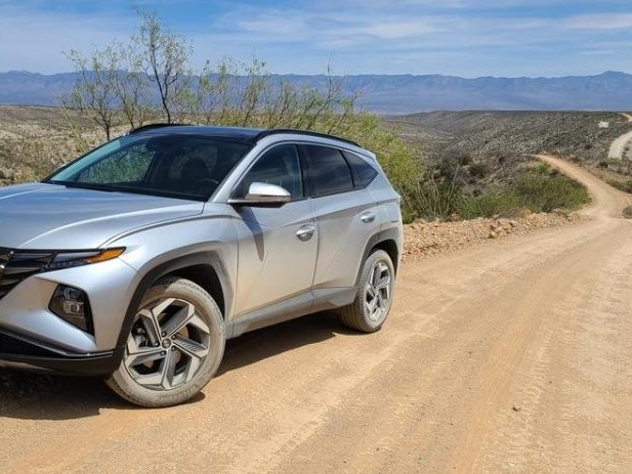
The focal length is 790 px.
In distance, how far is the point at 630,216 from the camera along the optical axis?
40917 millimetres

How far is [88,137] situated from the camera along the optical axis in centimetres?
2796

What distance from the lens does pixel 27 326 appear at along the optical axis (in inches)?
162

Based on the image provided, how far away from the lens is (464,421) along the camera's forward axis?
513 centimetres

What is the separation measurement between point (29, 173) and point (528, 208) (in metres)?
20.2

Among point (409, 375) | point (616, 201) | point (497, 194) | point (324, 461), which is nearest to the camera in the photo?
point (324, 461)

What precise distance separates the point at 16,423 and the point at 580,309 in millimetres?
6797

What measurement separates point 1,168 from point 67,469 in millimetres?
41170

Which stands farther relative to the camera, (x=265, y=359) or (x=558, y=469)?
(x=265, y=359)

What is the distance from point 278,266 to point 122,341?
150 cm

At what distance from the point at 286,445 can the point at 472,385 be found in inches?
77.3

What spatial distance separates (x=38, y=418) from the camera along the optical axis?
4.45m

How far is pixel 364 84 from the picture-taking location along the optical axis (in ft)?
79.9

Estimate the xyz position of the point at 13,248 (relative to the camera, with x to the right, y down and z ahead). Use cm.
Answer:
(-162, 6, 411)

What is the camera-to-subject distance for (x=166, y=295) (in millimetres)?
4580

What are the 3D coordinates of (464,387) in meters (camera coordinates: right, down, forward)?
(1.07, 1.10, 5.83)

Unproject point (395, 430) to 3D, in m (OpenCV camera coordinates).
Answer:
(0.48, 1.18, 4.85)

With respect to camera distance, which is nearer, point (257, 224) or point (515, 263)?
point (257, 224)

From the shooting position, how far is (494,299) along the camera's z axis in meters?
9.33

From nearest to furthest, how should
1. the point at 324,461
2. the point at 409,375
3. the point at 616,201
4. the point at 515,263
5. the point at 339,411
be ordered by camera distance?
the point at 324,461 → the point at 339,411 → the point at 409,375 → the point at 515,263 → the point at 616,201

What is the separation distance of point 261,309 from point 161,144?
4.74ft

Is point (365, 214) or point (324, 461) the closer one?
point (324, 461)

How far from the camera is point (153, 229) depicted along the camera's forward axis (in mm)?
4528
